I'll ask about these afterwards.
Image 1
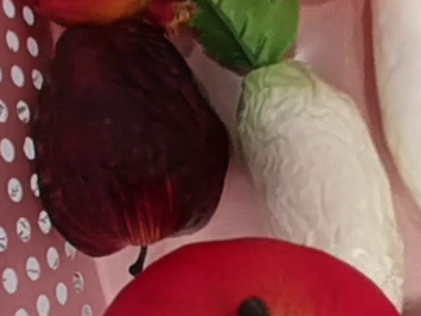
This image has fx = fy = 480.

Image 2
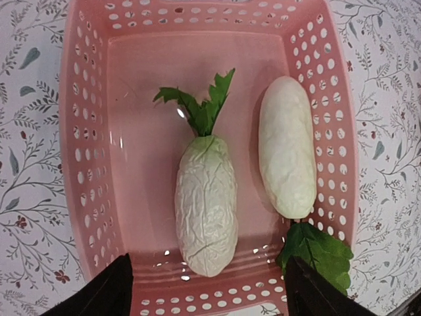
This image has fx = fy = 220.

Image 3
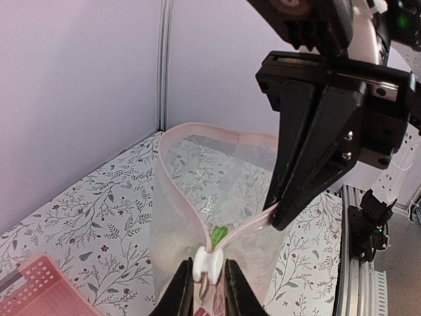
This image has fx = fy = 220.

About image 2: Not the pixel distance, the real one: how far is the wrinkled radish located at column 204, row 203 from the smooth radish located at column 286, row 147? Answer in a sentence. The actual distance between the wrinkled radish located at column 204, row 203 and the smooth radish located at column 286, row 147 is close to 7.9 cm.
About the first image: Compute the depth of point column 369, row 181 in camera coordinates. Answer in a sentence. Point column 369, row 181 lies at roughly 15.9 cm from the camera.
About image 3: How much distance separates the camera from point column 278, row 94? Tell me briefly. The depth of point column 278, row 94 is 13.9 cm.
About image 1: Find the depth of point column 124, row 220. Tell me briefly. Point column 124, row 220 sits 14.8 cm from the camera.
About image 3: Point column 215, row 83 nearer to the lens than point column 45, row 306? no
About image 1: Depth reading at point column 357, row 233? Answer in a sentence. Measured from the camera, point column 357, row 233 is 15.6 cm away.
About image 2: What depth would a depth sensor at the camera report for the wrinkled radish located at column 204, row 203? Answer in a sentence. By my estimate, the wrinkled radish located at column 204, row 203 is 16.5 cm from the camera.
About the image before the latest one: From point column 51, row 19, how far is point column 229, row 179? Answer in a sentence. The direct distance between point column 51, row 19 and point column 229, row 179 works out to 26.5 cm.
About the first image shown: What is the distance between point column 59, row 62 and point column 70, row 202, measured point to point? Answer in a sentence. distance from point column 59, row 62 to point column 70, row 202 is roughly 4.8 cm
